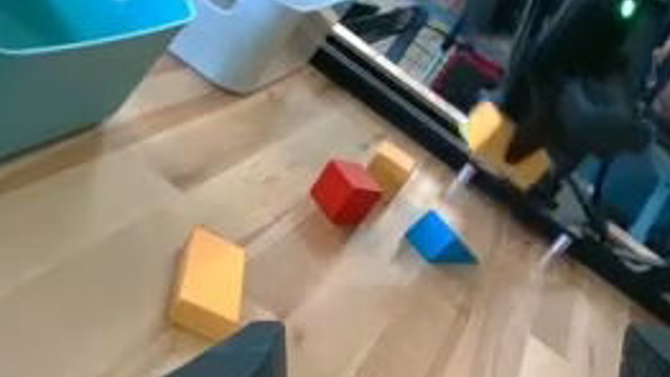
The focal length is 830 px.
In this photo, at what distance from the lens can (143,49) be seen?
423 mm

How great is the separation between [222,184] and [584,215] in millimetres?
391

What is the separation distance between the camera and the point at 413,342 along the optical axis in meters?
0.471

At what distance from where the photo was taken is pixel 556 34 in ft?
1.516

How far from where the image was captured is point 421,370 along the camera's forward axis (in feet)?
1.471

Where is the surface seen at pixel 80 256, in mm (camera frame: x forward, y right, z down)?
(377, -113, 31)

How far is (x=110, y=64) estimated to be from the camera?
1.325ft

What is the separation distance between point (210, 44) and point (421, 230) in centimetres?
19.9

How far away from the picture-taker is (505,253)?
65.4cm

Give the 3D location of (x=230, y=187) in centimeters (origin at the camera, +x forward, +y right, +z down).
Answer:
(50.1, -6.1, 0.0)

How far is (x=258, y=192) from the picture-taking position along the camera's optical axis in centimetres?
51.2

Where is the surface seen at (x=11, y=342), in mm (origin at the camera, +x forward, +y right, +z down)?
(314, -120, 58)

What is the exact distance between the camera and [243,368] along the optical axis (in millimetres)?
89

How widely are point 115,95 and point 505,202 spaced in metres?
0.405

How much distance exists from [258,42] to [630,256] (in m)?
0.393

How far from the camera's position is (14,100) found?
13.82 inches

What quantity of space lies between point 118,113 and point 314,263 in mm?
147
